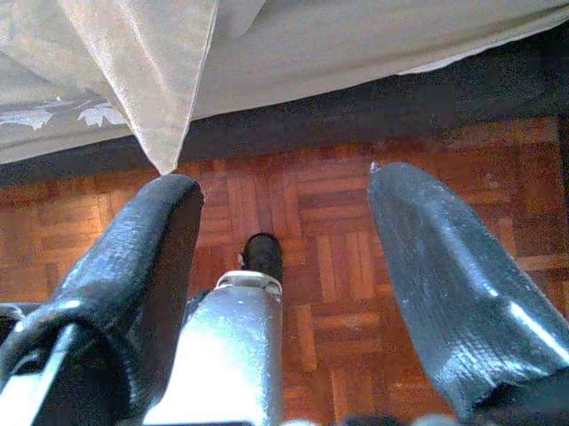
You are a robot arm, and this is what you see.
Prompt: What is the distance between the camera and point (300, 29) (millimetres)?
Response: roughly 258 millimeters

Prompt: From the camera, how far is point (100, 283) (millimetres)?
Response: roughly 57 millimeters

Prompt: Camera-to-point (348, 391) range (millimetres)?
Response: roughly 676 millimeters

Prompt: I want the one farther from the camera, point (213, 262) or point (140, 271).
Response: point (213, 262)

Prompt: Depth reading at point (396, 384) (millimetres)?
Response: roughly 666 millimeters

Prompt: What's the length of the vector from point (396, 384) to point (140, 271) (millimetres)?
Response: roughly 728 millimeters

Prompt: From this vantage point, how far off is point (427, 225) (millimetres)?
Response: roughly 68 millimeters

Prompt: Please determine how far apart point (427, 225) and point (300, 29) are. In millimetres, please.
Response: roughly 232 millimeters

